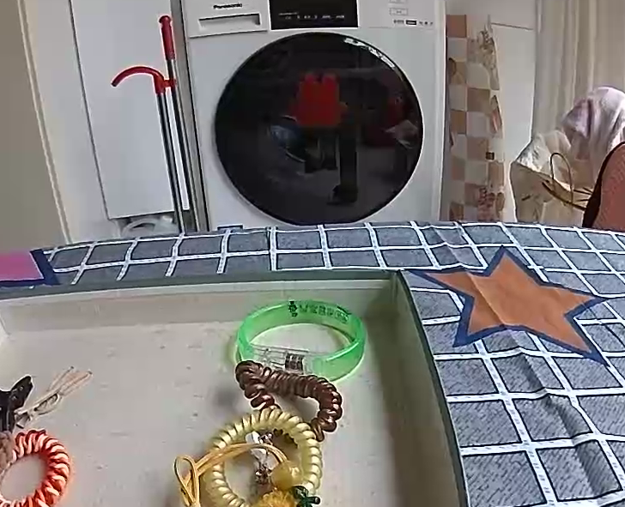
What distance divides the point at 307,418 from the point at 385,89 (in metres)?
1.103

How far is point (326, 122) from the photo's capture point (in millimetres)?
1249

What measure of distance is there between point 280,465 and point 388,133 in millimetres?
1156

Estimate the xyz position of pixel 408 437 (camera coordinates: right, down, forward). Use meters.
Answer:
(0.047, 0.087, 0.241)

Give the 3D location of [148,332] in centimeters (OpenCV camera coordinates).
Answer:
(-10.8, 5.0, 33.3)

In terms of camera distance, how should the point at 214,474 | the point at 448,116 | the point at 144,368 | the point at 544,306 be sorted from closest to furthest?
the point at 214,474 < the point at 144,368 < the point at 544,306 < the point at 448,116

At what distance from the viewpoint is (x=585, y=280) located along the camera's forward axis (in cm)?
40.6

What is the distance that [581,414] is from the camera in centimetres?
25.2

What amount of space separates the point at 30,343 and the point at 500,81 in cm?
136.4

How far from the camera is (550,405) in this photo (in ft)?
0.862

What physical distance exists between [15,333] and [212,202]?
3.264 feet

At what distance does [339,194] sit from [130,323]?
1.021 m

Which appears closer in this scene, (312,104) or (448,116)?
(312,104)

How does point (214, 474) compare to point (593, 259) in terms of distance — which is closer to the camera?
point (214, 474)

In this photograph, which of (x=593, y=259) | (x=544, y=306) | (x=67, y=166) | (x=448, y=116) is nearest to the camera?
(x=544, y=306)

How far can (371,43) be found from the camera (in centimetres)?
118.5

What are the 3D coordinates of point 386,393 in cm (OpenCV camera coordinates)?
(4.0, 7.4, 27.4)

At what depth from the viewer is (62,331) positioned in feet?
1.118

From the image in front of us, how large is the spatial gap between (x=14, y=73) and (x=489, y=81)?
3.626 ft

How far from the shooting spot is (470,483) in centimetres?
21.8

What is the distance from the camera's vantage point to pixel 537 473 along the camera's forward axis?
0.722ft

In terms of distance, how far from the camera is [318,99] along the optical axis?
122.8cm

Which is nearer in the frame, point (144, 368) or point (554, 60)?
point (144, 368)
